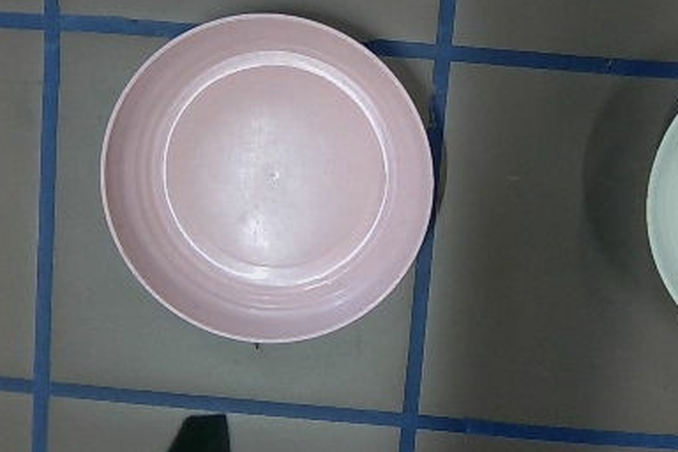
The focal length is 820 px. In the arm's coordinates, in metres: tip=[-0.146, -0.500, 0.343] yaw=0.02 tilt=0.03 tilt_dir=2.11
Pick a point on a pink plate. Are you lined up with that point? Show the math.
Pink plate: pixel (267, 175)
Where the gripper would land: (444, 178)
Gap right in the image ≈ -0.111 m
Gap up in the image ≈ 0.004 m
Image right, in the arm's axes = (cos(yaw), sin(yaw)) = (cos(0.02), sin(0.02)) = (1.000, 0.020)
Image up, in the arm's axes = (-sin(yaw), cos(yaw)) = (-0.020, 1.000)
Move = gap right × image right + gap up × image up = -0.111 × (1.000, 0.020) + 0.004 × (-0.020, 1.000) = (-0.111, 0.002) m
Target = tip + move = (-0.146, -0.500) + (-0.111, 0.002) = (-0.257, -0.498) m
Distance to move = √((-0.111)² + 0.002²) = 0.111 m
Lined up (within 0.02 m)? 0.111 ≥ 0.02, so no
